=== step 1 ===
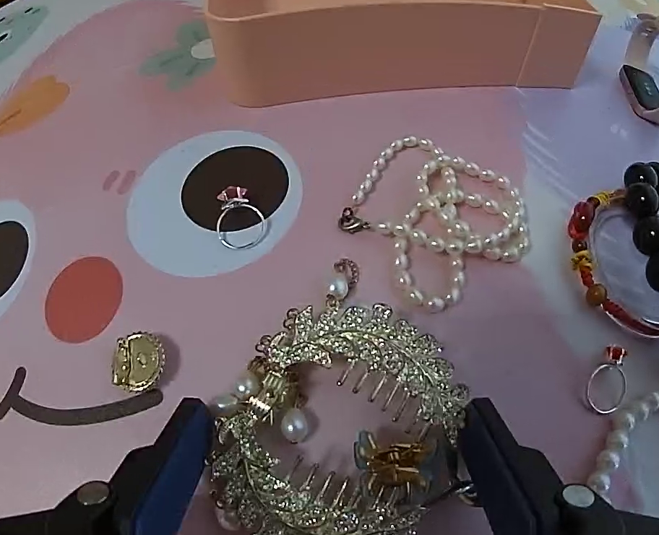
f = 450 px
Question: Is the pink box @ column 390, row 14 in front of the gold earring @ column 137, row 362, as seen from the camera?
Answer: No

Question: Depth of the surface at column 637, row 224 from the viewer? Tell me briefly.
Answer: Estimated at 135 millimeters.

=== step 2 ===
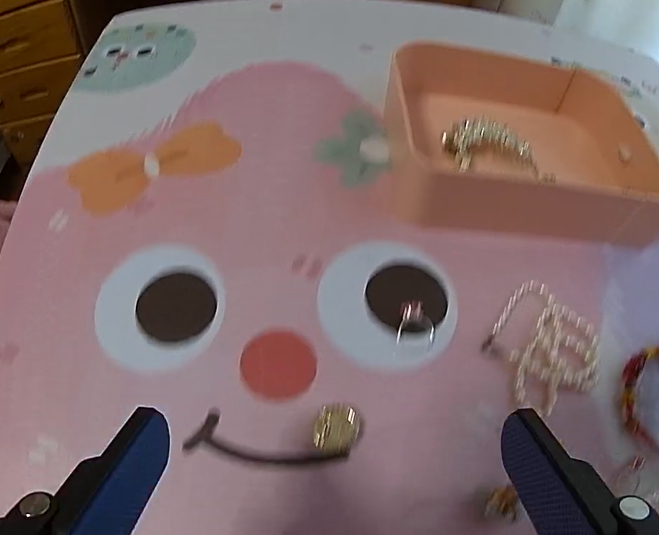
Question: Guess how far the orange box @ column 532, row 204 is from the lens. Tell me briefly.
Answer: Roughly 216 millimeters from the viewpoint.

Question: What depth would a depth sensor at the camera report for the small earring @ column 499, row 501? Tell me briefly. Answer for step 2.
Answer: Approximately 158 millimeters.

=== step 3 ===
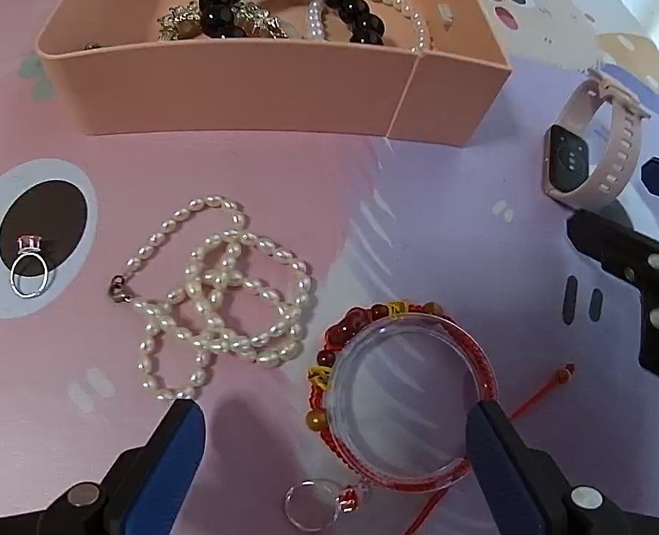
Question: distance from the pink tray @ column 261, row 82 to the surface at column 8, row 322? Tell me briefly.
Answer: 126 millimeters

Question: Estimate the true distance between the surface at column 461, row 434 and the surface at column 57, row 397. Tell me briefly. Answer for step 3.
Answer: Best guess: 136 millimeters.

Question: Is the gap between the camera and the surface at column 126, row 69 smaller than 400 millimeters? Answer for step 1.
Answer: Yes

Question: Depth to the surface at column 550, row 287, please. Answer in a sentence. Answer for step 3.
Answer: I'd say 164 millimeters.

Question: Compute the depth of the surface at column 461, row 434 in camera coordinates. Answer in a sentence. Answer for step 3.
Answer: The camera is 137 millimeters from the surface at column 461, row 434.

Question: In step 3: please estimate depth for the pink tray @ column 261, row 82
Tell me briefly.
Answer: 147 millimeters.

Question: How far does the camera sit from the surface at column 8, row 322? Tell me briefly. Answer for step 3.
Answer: Looks like 129 millimeters.

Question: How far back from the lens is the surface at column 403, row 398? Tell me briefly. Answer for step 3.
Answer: Depth: 139 millimeters.

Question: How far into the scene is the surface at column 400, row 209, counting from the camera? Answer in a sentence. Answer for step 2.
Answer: It's about 241 millimeters away.

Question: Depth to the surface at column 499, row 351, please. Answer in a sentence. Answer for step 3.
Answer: I'd say 150 millimeters.

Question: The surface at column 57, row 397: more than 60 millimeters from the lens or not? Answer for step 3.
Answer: Yes

